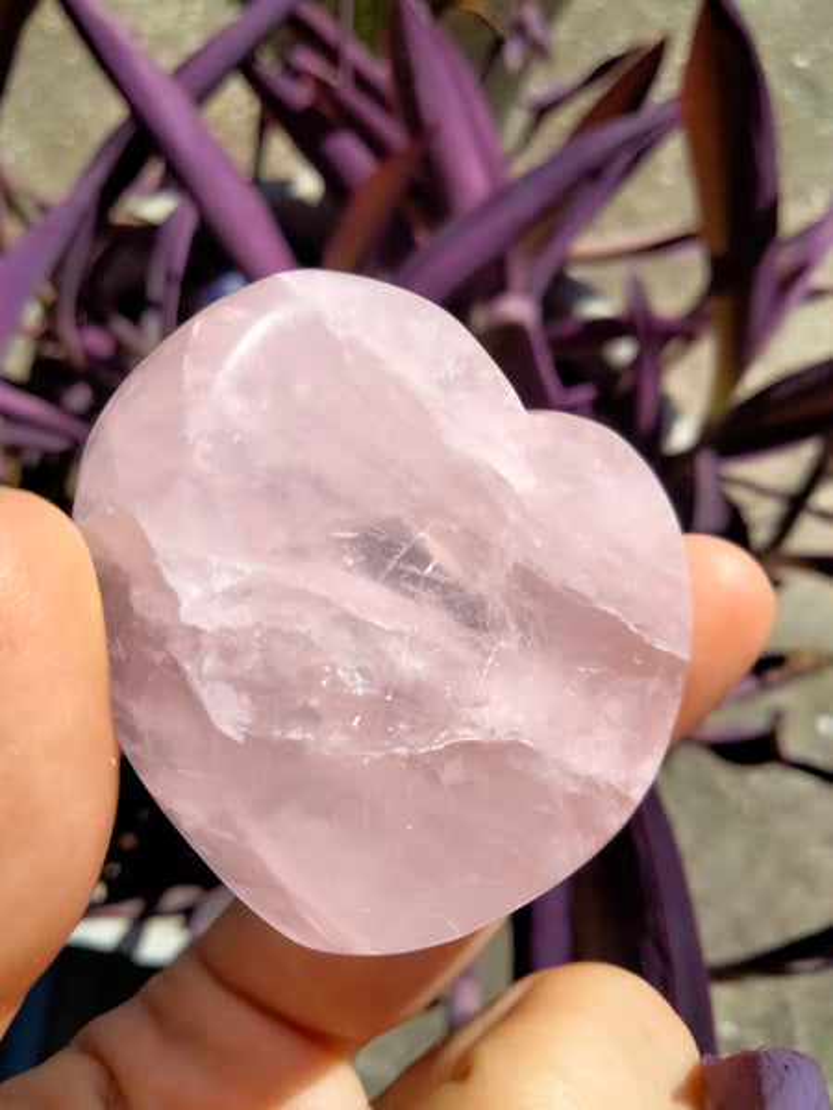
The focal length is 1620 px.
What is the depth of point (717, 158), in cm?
35.0
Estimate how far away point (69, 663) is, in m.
0.255
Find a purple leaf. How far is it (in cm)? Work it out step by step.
Position in the image: (524, 204)
Endpoints: (406, 285), (672, 104)
Apparent size = √((672 - 406)² + (285 - 104)²) = 322 px
Physical size ≈ 7.0 cm
Distance = focal length · physical size / apparent size = 1620 · 7.0 / 322 = 35.2 cm
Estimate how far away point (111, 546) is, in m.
0.266
